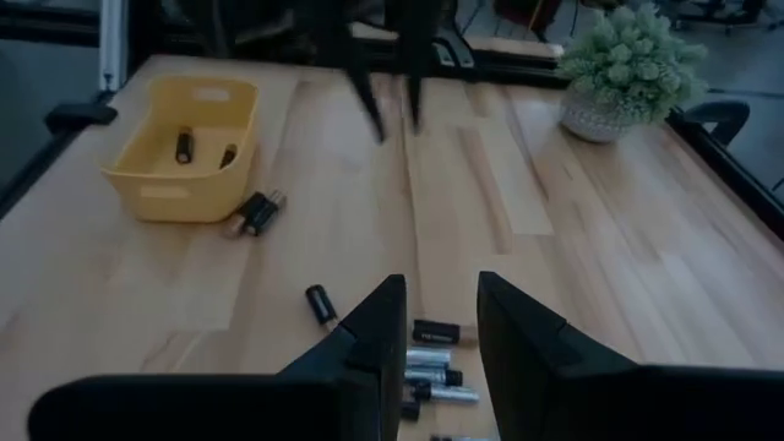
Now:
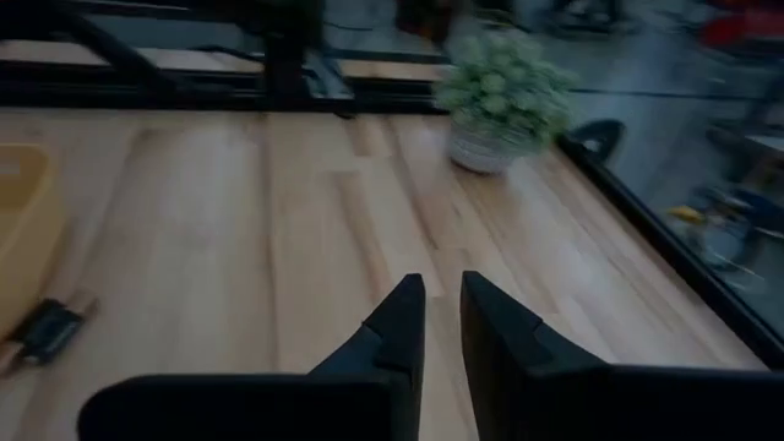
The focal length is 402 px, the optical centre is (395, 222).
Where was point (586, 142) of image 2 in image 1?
[704, 124]
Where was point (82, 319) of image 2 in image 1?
[278, 211]
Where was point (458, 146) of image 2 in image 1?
[574, 114]
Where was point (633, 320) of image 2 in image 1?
[738, 283]
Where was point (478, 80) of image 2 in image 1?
[604, 51]
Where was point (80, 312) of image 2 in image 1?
[278, 205]
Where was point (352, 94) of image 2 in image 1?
[474, 64]
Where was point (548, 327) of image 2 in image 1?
on the gripper
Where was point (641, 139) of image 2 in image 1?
[763, 145]
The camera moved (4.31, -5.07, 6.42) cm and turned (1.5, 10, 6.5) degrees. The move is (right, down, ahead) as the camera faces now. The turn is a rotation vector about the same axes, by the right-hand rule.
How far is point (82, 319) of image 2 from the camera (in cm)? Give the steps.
Same point in image 1: (278, 211)
Lens distortion: small
Without the rotation = (278, 211) rotated by (-1.5, -10, -6.5) degrees = (197, 240)
Disparity in x = 197 - 82 = 115 px
Pixels from centre = 197 - 395 = -198 px
Depth = (focal length · move right - pixels from centre · move ahead) / disparity = (402 · 4.31 - (-198) · 6.42) / 115 = (1732.62 - (-1271.16)) / 115 = 3003.78 / 115 = 26.1 cm
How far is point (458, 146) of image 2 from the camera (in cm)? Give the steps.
Same point in image 1: (574, 114)
Lens distortion: small
Without the rotation = (574, 114) rotated by (-1.5, -10, -6.5) degrees = (483, 116)
Disparity in y = 116 - 146 = -30 px
Pixels from centre = 116 - 222 = -106 px
Depth = (focal length · move down - pixels from centre · move ahead) / disparity = (402 · (-5.07) - (-106) · 6.42) / (-30) = (-2038.14 - (-680.52)) / (-30) = -1357.62 / (-30) = 45.3 cm
